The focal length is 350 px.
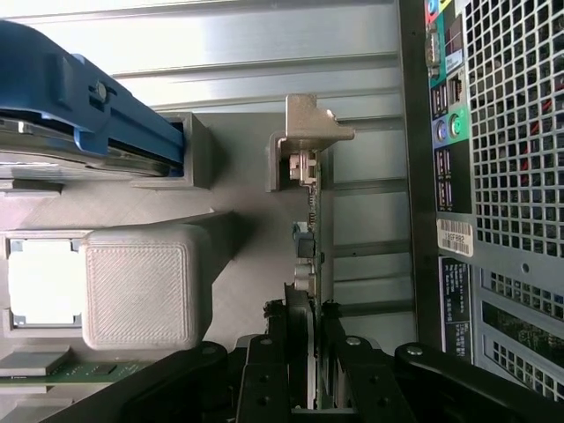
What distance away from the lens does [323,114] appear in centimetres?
10.7

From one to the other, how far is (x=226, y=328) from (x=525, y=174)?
0.594ft

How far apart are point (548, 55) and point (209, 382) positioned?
15.2 cm

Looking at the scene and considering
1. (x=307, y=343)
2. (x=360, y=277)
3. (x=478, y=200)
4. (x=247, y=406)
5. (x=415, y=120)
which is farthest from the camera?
(x=360, y=277)

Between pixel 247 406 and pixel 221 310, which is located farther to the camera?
pixel 221 310

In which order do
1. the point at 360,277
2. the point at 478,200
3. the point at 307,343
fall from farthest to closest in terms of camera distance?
the point at 360,277, the point at 478,200, the point at 307,343

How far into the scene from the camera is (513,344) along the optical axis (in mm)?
175

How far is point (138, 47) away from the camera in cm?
21.9

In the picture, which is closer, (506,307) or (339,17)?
(506,307)

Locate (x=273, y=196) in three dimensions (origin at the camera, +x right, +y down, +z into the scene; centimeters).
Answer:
(-0.5, -1.2, 21.9)

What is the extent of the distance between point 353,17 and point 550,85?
0.135 metres

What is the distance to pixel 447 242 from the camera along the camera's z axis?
19.7cm

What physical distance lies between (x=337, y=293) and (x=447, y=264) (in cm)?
6.9

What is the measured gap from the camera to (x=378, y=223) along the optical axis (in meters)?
0.224

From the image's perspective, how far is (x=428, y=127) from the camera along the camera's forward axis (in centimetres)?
20.2

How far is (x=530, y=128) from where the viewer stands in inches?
5.02

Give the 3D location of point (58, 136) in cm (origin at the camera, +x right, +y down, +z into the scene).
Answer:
(-5.6, -2.0, 8.6)

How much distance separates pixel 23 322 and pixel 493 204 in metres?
0.263

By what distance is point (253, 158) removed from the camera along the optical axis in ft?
0.714

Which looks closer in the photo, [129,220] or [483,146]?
[483,146]

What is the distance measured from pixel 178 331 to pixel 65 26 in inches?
9.14

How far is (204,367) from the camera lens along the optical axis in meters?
0.093

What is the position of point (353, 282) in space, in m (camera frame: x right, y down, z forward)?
(0.047, 0.043, 0.226)
